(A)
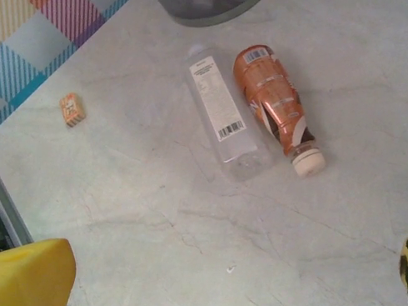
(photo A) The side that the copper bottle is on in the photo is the right.
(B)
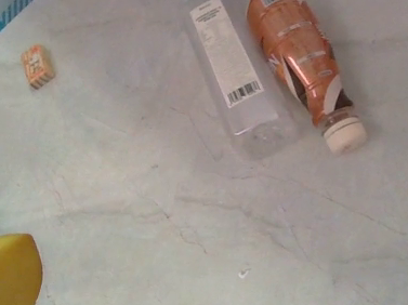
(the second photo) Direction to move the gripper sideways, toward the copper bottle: right.
